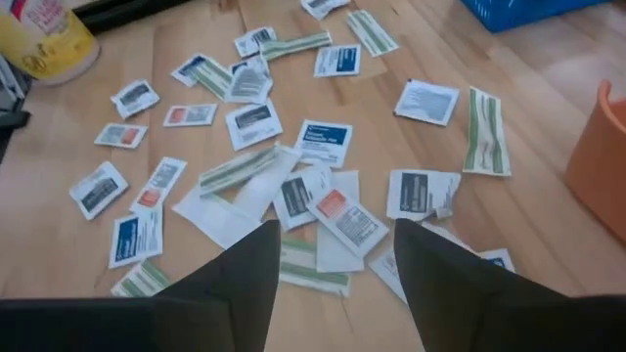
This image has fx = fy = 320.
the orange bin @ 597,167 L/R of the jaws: right
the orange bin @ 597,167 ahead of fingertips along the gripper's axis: 3.4 inches
